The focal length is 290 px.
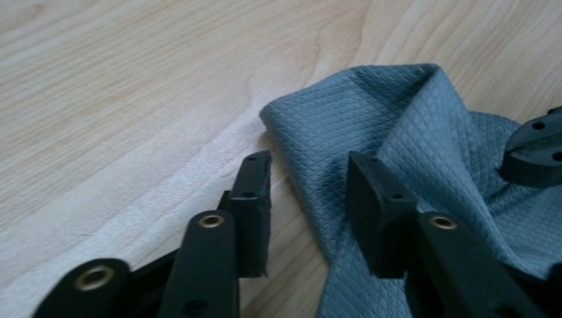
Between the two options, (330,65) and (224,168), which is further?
(330,65)

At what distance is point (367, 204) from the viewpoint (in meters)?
0.08

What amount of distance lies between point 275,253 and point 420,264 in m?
0.06

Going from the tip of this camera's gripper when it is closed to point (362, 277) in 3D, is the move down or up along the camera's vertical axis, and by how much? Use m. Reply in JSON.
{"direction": "down", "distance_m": 0.031}

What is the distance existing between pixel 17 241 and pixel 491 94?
230 millimetres

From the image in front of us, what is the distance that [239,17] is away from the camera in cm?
15.8

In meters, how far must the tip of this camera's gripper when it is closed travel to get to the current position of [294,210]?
0.01

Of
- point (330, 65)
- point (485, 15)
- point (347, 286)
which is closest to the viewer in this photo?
point (347, 286)

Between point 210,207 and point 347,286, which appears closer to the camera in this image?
point 347,286

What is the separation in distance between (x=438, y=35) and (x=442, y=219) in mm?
158

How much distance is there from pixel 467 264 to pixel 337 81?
8.3 centimetres

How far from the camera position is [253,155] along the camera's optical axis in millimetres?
96

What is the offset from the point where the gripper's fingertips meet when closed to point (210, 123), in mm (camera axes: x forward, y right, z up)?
(14, -41, 22)

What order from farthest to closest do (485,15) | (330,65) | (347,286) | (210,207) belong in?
(485,15) → (330,65) → (210,207) → (347,286)

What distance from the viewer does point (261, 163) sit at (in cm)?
9.0

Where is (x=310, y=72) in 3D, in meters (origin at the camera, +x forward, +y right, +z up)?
(0.149, 0.016, 0.045)

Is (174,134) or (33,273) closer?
(33,273)

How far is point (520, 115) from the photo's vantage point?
6.30 inches

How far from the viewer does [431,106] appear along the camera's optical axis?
0.10m

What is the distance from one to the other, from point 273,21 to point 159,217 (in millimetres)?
120

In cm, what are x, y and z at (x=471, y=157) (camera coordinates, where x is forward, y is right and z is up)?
(12.3, 8.2, 0.1)

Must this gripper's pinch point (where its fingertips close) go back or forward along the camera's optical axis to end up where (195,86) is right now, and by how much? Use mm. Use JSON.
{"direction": "forward", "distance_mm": 21}

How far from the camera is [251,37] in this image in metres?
0.15

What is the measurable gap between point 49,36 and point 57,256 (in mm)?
103

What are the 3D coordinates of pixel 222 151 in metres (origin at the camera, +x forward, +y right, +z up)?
(0.122, -0.024, 0.003)

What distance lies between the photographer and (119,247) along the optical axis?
0.10 meters

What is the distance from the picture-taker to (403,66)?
12.0 cm
